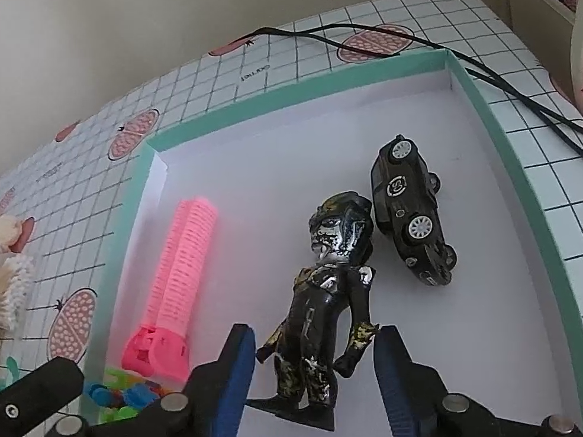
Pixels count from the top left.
Suppose the image is mirrored top-to-bottom; is the black toy car then positioned lower in it than the pink toothed clip?

yes

If some code reports x(the pink toothed clip) > x(the black toy car) for this photo, which way across the image, right or left, does its x-axis run?

left

Counting the black toy car and the pink toothed clip, how many lie further left in the image than the pink toothed clip: none or one?

none

With pixel rows counted downward from the top edge, which has the larger row number, the black toy car or the pink toothed clip?

the pink toothed clip

